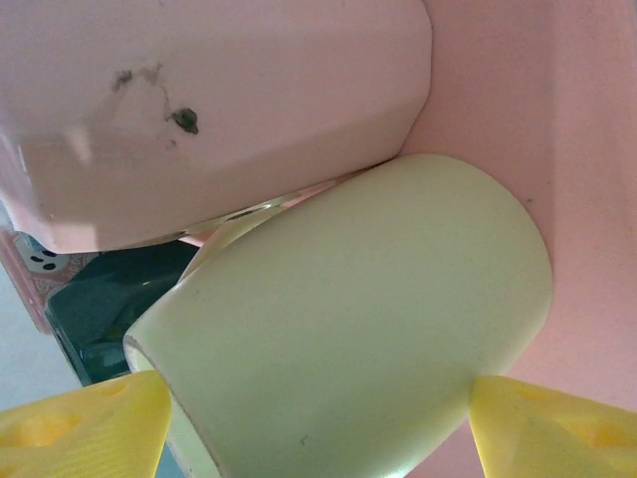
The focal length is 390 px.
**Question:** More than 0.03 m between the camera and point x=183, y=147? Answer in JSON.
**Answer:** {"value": true}

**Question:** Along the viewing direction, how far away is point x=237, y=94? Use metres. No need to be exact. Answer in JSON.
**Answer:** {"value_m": 0.08}

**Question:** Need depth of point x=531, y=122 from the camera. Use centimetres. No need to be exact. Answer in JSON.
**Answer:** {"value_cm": 11}

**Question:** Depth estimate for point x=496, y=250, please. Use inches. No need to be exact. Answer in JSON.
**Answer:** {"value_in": 4}

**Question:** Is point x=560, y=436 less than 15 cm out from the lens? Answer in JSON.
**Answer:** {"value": true}

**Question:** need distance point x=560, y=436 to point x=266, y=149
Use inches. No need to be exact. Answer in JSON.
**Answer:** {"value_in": 3}

